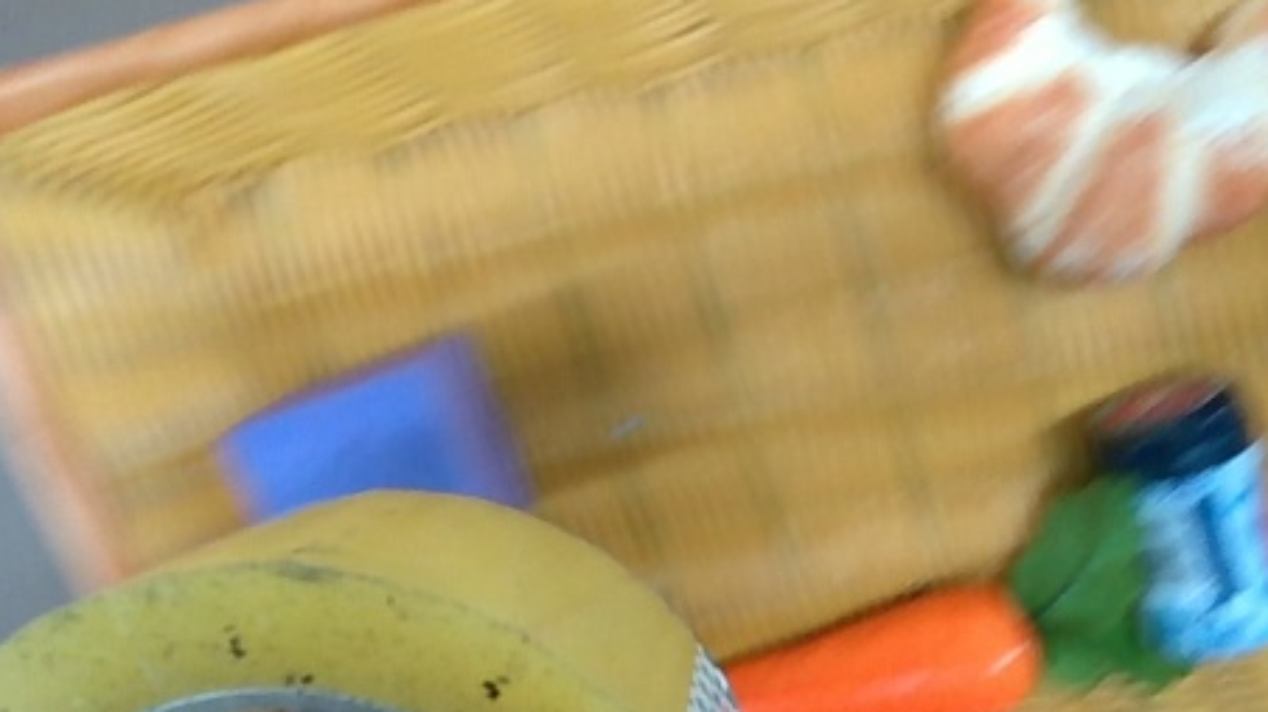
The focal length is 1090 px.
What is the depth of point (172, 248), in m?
0.333
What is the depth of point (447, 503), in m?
0.151
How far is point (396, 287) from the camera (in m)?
0.346
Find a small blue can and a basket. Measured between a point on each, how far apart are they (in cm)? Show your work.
Small blue can: pixel (1224, 592), depth ≈ 32.8 cm
Basket: pixel (615, 138), depth ≈ 33.4 cm
Difference across the image ≈ 23.2 cm
Depth difference = 33.4 - 32.8 = 0.6 cm
Total distance = √(difference across the image² + depth difference²) = √(23.2² + 0.6²) = 23.2 cm
